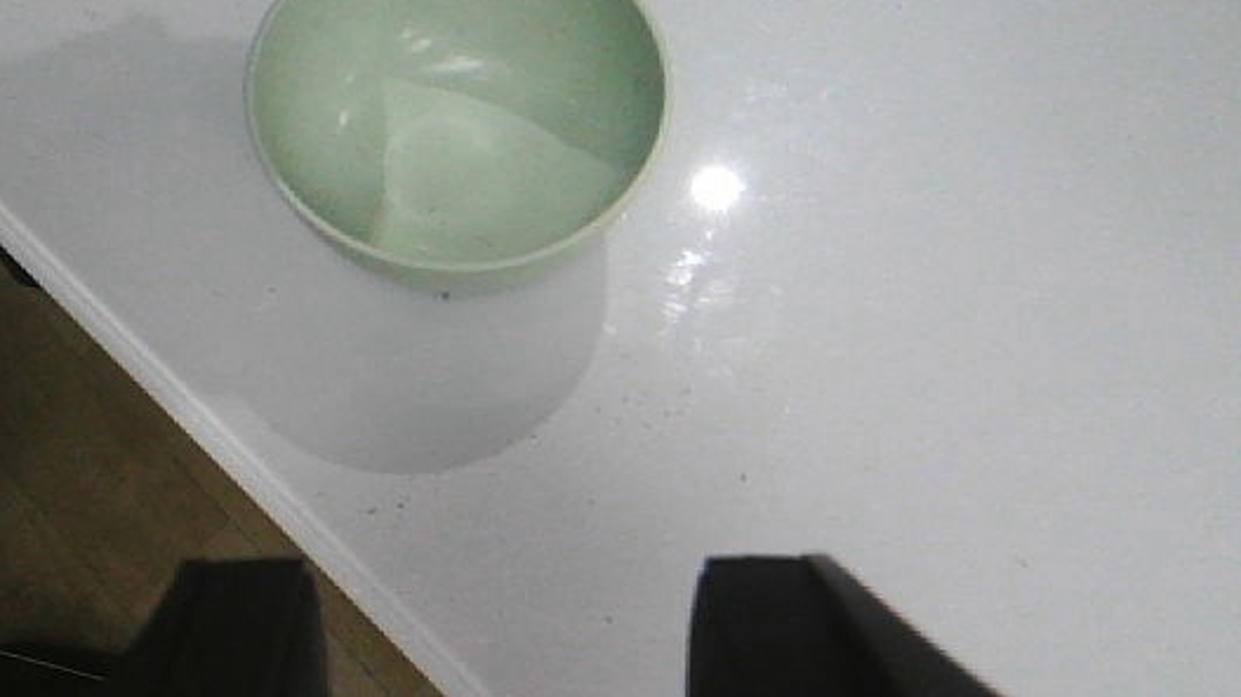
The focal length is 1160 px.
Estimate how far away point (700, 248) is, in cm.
41.1
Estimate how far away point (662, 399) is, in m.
0.388
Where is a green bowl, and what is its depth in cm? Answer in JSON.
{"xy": [458, 78], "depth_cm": 43.3}
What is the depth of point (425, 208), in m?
0.414
